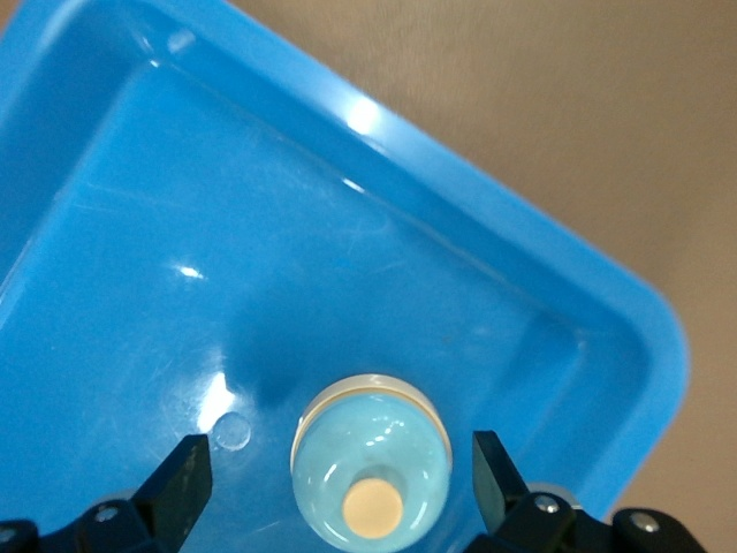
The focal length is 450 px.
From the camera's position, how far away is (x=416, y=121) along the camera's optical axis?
18.3 centimetres

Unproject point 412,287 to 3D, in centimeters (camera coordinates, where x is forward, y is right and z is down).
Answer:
(18.5, 1.7, 0.4)

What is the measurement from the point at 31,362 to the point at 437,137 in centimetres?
19.1

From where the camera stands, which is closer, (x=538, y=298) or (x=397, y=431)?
(x=397, y=431)

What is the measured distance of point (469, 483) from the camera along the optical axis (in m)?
0.19

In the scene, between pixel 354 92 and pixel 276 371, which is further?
pixel 276 371

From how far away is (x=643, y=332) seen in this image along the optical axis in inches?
6.31

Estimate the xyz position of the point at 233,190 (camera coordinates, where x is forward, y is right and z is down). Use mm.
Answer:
(180, -56, -35)

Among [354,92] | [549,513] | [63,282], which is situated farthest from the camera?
[63,282]

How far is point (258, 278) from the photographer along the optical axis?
18.3 centimetres

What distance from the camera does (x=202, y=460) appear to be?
0.463 feet

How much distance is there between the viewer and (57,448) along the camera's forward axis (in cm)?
18.5

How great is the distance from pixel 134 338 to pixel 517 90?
0.19m

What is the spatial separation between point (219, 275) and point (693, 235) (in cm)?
20.2

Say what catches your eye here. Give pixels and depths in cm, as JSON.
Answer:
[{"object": "tray floor", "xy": [173, 230], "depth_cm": 18.0}, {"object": "pale-blue bell", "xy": [371, 461], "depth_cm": 15.4}]

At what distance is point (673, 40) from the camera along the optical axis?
0.603ft

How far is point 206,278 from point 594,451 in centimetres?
16.6

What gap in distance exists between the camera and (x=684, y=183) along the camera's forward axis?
0.619 ft
